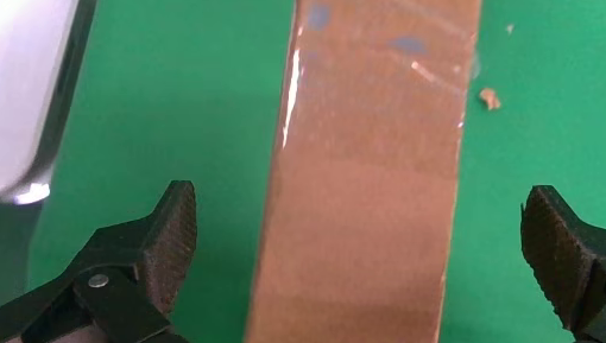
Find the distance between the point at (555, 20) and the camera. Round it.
~16 inches
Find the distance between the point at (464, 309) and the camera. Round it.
~15 inches
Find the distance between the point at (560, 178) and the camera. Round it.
~15 inches
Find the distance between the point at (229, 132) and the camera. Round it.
~15 inches
